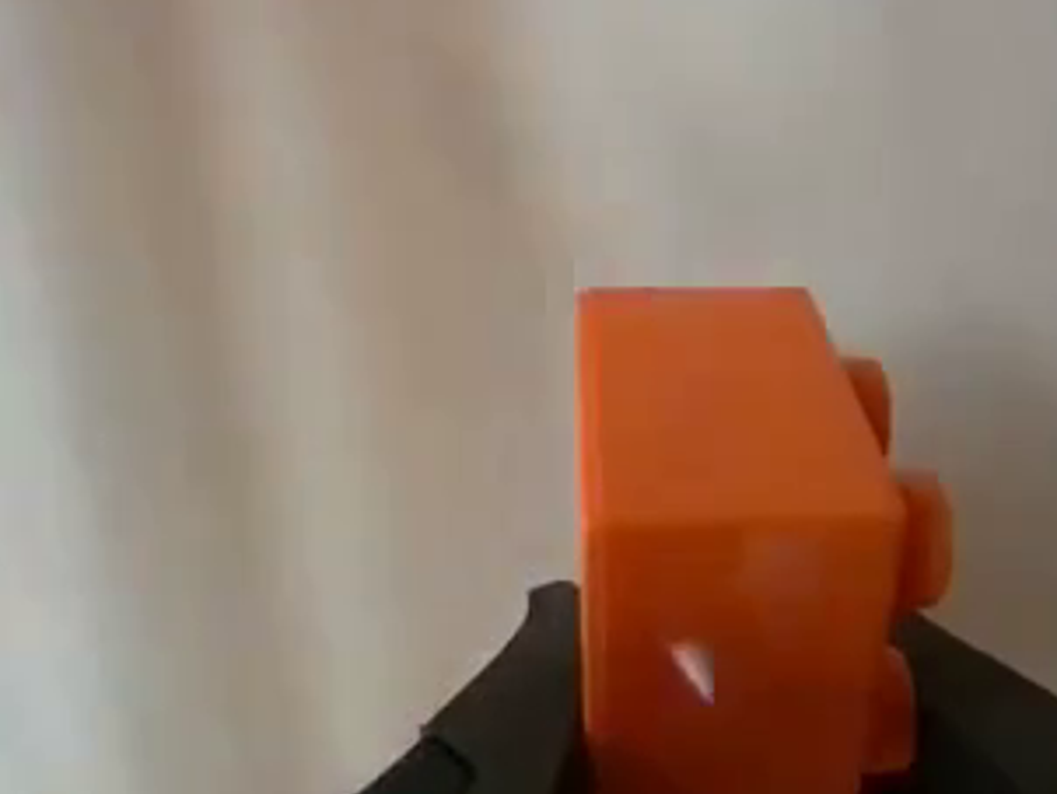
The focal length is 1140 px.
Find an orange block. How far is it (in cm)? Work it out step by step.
Location: (747, 561)
Opposite edges: (582, 681), (894, 677)
Apparent size = sqrt((894 - 582)**2 + (681 - 677)**2) = 312 px
Actual size ~ 2.1 cm
Depth = focal length * actual size / apparent size = 1140 * 2.1 / 312 = 7.7 cm
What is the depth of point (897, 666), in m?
0.08
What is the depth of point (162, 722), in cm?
15.6
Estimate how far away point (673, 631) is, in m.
0.07
